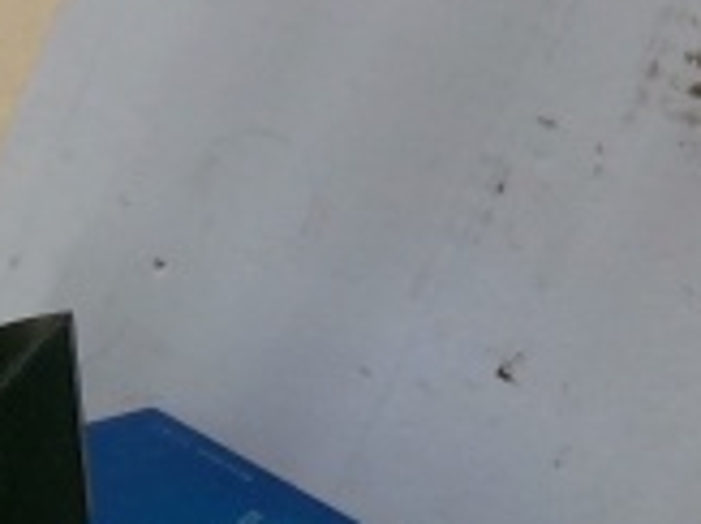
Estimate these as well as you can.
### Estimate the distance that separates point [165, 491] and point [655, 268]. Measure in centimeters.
20.9 centimetres

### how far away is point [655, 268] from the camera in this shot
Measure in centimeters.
37.5 centimetres

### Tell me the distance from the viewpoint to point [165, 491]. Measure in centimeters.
32.0 centimetres

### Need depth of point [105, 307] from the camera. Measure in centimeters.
41.5 centimetres

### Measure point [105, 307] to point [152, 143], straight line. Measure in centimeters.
7.5 centimetres

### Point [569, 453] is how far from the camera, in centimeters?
37.8 centimetres

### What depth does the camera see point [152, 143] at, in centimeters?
41.4 centimetres

